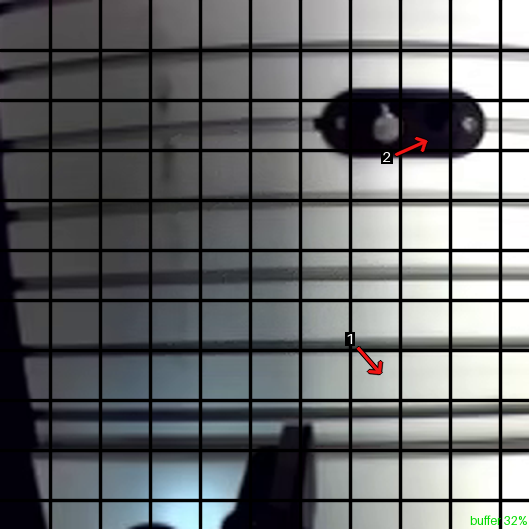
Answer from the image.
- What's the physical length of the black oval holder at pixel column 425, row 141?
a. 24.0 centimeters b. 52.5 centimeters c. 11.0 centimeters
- c. 11.0 centimeters
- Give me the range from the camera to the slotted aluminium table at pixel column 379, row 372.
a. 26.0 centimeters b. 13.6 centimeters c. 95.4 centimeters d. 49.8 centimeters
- d. 49.8 centimeters
